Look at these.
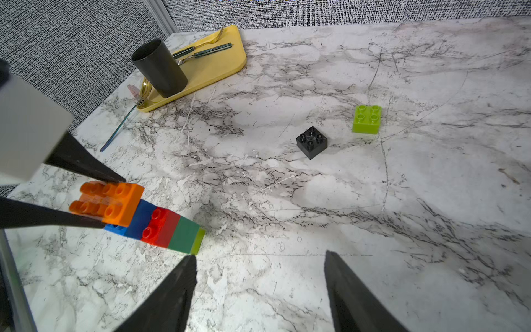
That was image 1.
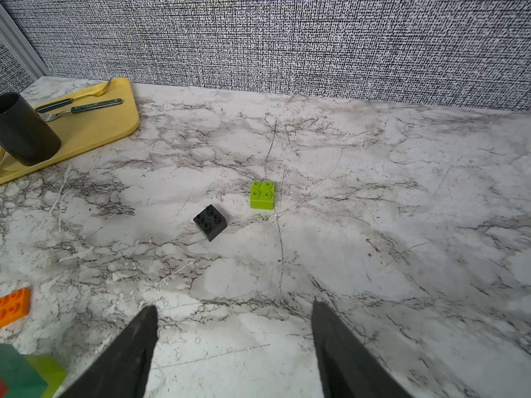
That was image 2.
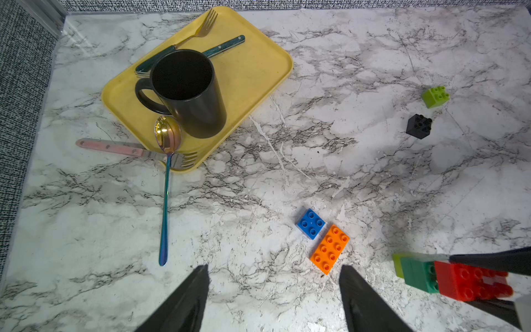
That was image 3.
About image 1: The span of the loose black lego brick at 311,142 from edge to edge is 3.6 centimeters.
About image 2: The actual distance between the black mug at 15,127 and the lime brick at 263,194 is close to 43.2 centimeters.
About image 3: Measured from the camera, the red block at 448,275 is 19.1 centimeters away.
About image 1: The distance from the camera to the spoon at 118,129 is 47.1 centimeters.
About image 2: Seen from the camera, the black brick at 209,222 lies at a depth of 29.6 centimeters.
